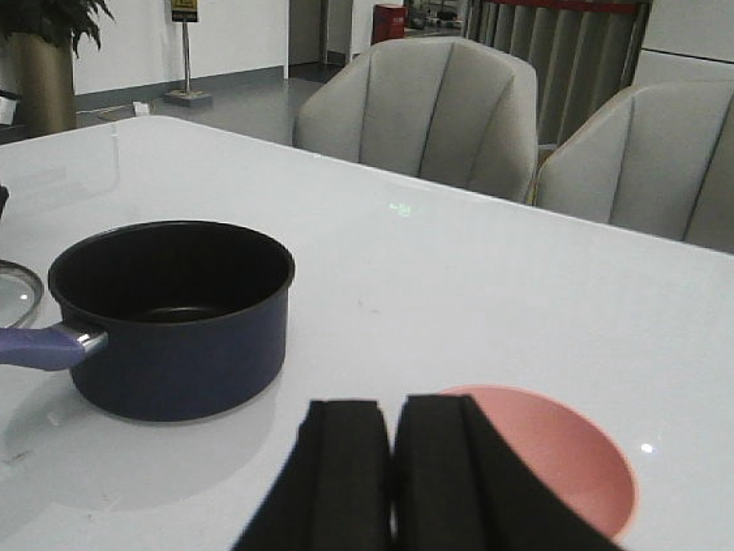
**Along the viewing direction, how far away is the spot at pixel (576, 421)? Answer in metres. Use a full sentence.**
The depth of the spot at pixel (576, 421) is 0.394 metres.

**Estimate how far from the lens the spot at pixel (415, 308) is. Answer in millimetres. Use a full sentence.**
The spot at pixel (415, 308) is at a depth of 622 millimetres.

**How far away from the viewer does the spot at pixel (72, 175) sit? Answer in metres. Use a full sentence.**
The distance between the lens and the spot at pixel (72, 175) is 0.877 metres.

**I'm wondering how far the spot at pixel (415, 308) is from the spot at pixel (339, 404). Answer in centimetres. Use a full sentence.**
The direct distance between the spot at pixel (339, 404) and the spot at pixel (415, 308) works out to 51.9 centimetres.

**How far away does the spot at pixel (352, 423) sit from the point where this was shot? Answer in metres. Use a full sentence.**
The estimated depth of the spot at pixel (352, 423) from the camera is 0.100 metres.

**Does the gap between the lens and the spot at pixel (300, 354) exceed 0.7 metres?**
no

